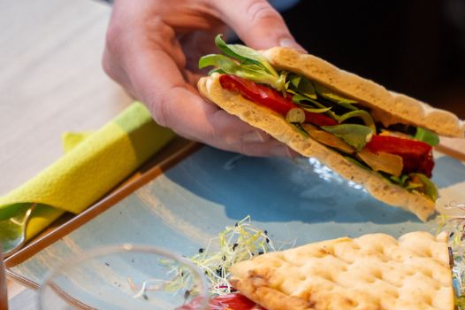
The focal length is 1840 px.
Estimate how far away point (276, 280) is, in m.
0.800
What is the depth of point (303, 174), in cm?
94.3
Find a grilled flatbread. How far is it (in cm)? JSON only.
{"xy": [315, 149], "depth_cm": 90.6}
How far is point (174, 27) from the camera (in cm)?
97.1
